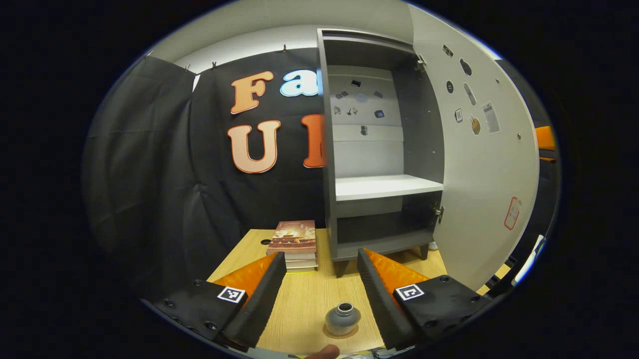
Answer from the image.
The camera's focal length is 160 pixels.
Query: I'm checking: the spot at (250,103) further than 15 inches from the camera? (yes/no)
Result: yes
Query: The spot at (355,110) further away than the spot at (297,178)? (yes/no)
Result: no
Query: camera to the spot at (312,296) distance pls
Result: approximately 14.8 inches
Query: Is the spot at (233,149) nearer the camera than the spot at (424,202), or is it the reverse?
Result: the spot at (424,202)
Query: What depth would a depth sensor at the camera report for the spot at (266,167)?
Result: approximately 33.8 inches
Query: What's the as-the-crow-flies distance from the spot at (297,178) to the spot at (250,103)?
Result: approximately 23.7 inches
